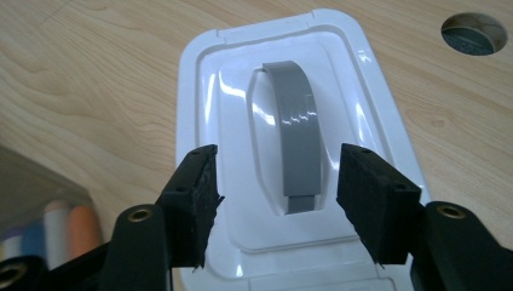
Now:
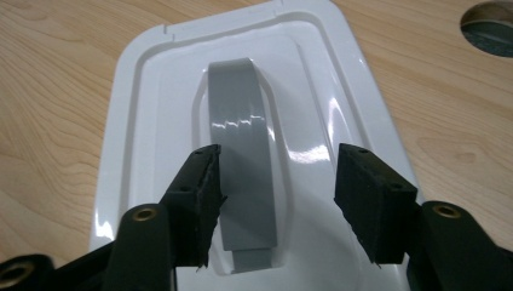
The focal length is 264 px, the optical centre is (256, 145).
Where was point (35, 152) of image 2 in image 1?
[114, 115]
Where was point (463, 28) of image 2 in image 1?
[443, 32]
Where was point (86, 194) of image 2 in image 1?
[160, 146]
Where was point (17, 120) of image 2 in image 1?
[95, 91]
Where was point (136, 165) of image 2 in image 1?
[200, 124]
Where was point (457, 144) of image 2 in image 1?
[433, 115]
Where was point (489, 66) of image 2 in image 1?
[459, 61]
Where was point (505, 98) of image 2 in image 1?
[467, 84]
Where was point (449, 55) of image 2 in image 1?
[432, 51]
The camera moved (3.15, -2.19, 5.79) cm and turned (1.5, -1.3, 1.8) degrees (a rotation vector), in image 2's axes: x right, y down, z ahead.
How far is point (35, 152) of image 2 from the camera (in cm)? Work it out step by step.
Same point in image 1: (114, 115)
Lens distortion: small
Corrected for the turn = (114, 115) rotated by (-1.5, 1.3, -1.8) degrees = (121, 127)
Shift in x = 121 - 35 = 86 px
Pixels from centre = 121 - 256 = -135 px
Depth = (focal length * move right - pixels from centre * move ahead) / shift = (264 * 3.15 - (-135) * 5.79) / 86 = (831.6 - (-781.65)) / 86 = 1613.25 / 86 = 18.8 cm
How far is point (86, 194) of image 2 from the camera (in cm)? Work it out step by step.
Same point in image 1: (160, 146)
Lens distortion: small
Corrected for the turn = (160, 146) rotated by (-1.5, 1.3, -1.8) degrees = (167, 156)
Shift in x = 167 - 86 = 81 px
Pixels from centre = 167 - 256 = -89 px
Depth = (focal length * move right - pixels from centre * move ahead) / shift = (264 * 3.15 - (-89) * 5.79) / 81 = (831.6 - (-515.31)) / 81 = 1346.91 / 81 = 16.6 cm
